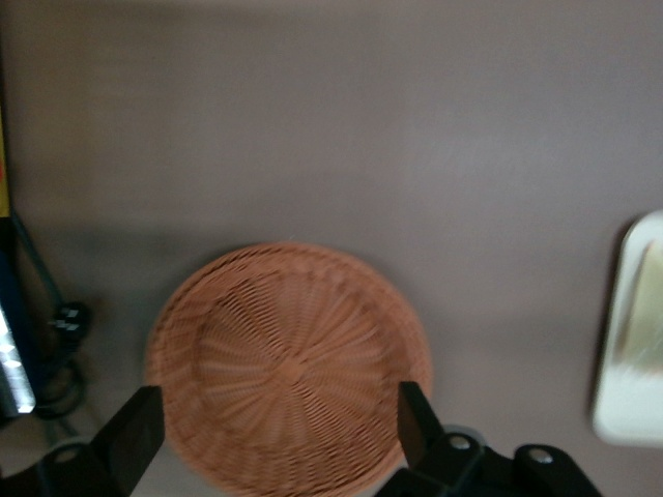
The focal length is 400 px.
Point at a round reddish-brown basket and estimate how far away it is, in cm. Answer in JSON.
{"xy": [282, 351], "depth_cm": 45.3}
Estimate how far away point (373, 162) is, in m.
0.431
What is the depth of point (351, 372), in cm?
45.5
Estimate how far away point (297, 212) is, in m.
0.441
